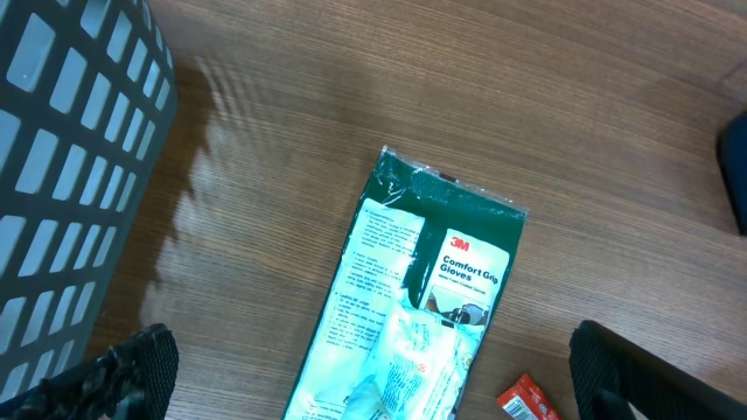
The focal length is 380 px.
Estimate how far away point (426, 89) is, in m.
0.33
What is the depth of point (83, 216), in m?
0.20
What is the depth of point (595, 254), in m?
0.34
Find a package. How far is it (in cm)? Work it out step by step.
Pixel: (432, 243)
Endpoints: (333, 282), (484, 335)
Size in pixels = √((484 − 333)² + (335 − 282)²) = 160 px
True size ≈ 12.6 cm
Distance = focal length × true size ÷ size in pixels = 380 × 12.6 ÷ 160 = 29.9 cm
